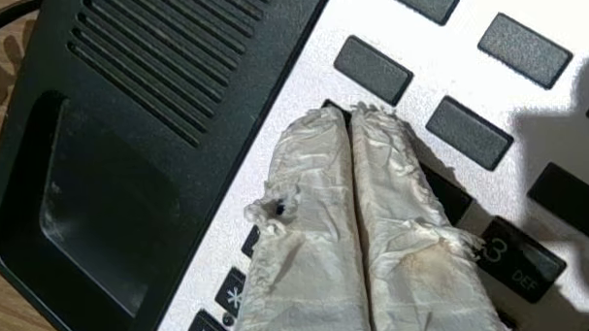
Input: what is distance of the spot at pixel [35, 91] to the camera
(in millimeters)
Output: 158 mm
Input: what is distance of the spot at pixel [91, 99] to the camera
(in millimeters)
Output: 151 mm
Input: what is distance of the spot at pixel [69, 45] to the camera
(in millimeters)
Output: 152 mm
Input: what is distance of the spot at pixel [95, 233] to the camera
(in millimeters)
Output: 165 mm
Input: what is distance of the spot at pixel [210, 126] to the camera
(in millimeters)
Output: 137 mm
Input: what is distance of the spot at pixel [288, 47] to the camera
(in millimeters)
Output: 127 mm
